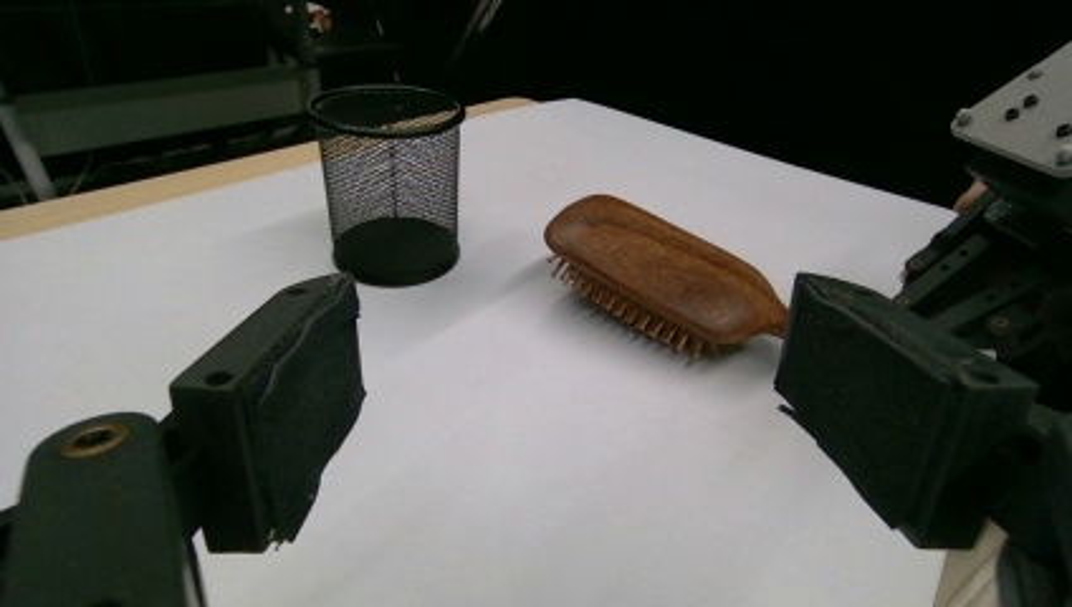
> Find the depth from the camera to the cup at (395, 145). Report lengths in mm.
~287 millimetres
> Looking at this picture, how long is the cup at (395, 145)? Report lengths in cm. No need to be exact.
~13 centimetres
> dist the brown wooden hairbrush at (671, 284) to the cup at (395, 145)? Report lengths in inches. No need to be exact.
~6 inches
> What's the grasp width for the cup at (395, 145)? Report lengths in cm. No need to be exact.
~7 centimetres
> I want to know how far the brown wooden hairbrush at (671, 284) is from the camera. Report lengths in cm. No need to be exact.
~29 centimetres
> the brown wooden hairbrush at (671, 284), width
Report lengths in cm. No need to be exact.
~6 centimetres
